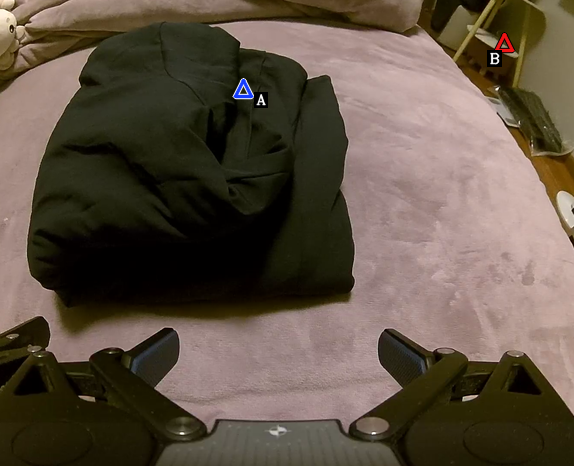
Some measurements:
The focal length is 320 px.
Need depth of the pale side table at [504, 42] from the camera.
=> 1492 mm
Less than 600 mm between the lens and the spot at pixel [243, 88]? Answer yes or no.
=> Yes
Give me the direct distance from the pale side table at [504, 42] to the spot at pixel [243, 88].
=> 2255 mm
